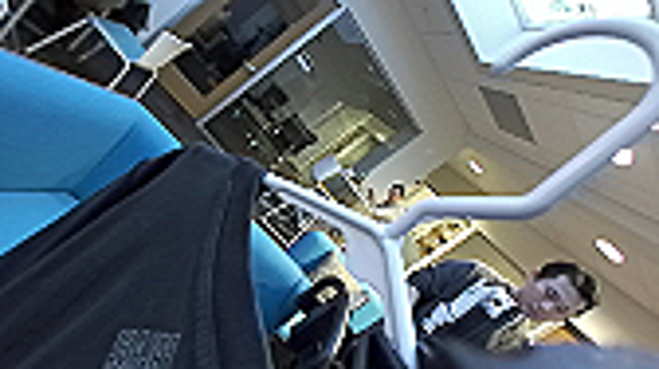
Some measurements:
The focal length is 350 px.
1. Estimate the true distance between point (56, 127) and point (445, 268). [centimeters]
138
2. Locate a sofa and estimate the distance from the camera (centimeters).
(60, 147), 91 cm
